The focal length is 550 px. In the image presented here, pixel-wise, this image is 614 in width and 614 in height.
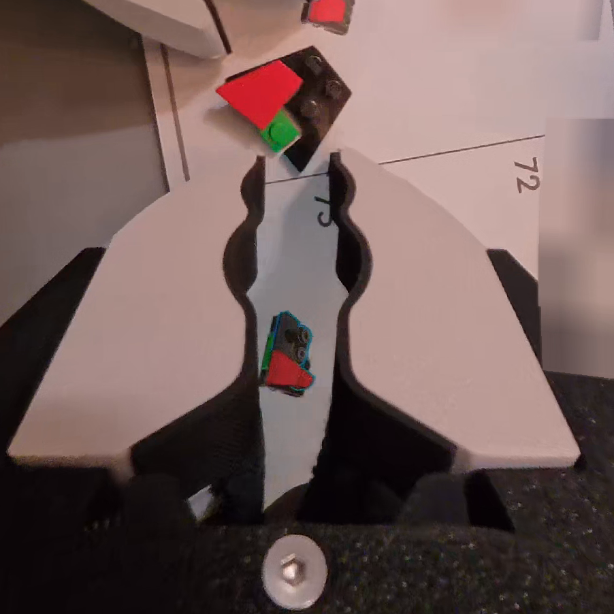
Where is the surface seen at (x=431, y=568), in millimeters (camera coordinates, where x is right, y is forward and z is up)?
(11, 56, -23)

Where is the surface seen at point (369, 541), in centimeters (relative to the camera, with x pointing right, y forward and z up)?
(0.6, 5.8, -2.1)

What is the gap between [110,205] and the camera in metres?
0.147

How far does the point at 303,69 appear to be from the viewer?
0.442 ft

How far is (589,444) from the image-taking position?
0.227 ft

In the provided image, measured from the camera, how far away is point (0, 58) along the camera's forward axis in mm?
134

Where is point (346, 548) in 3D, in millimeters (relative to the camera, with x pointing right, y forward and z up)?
(4, 57, -21)

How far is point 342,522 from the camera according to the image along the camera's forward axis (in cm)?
16.8

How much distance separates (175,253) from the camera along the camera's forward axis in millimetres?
93

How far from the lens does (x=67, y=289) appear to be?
0.086m

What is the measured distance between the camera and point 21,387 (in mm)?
74

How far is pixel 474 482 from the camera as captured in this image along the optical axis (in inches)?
2.69
